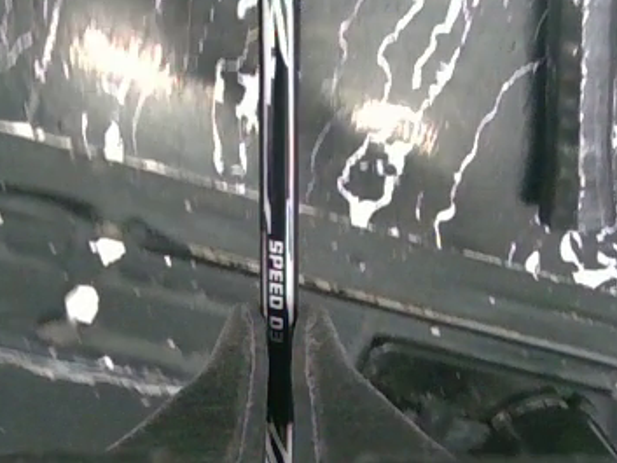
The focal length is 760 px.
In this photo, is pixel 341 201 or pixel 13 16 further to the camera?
pixel 341 201

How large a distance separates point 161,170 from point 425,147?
0.355ft

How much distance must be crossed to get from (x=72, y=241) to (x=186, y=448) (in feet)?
0.82

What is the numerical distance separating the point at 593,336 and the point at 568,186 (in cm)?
10.3

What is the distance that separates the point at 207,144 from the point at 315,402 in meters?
0.22

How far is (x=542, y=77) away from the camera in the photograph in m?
0.31

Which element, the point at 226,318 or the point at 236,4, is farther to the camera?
the point at 226,318

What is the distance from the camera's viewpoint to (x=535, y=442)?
0.34m

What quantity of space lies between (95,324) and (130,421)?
5.3cm

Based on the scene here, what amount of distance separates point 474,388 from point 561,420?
42 millimetres

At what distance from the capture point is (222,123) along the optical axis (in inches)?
11.71

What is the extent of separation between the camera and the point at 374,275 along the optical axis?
0.34 m

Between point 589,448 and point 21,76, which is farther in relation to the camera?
point 589,448

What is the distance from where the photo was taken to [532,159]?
12.67 inches

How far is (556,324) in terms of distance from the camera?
1.195ft

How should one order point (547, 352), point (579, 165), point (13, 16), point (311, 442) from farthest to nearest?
point (547, 352) > point (579, 165) > point (13, 16) > point (311, 442)

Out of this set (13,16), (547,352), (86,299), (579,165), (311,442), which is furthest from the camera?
(547,352)

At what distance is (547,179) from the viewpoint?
1.029ft

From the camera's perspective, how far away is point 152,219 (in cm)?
31.4

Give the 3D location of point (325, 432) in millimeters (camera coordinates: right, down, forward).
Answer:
(2, 23, 86)

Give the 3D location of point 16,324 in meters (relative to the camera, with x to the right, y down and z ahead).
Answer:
(-0.127, 0.040, 0.325)

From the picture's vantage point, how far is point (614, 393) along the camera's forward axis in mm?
381

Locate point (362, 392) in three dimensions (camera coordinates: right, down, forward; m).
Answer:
(0.007, 0.021, 0.100)
